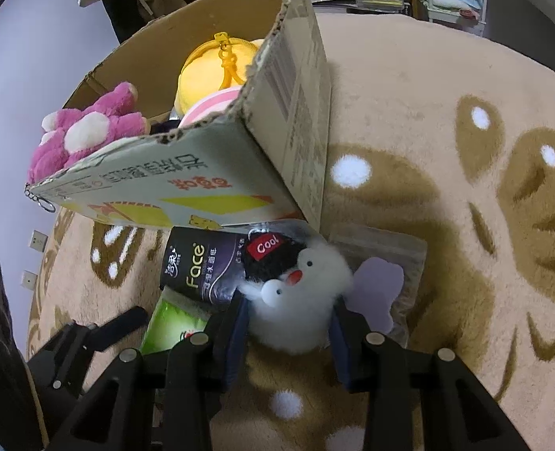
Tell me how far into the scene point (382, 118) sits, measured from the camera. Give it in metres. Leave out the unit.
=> 0.160
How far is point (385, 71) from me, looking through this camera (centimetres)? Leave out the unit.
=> 17.7
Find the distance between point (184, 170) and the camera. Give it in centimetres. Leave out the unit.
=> 7.4
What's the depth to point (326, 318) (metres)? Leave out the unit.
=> 0.104
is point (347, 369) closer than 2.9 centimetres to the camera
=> No
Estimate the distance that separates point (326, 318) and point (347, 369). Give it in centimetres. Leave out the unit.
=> 3.7
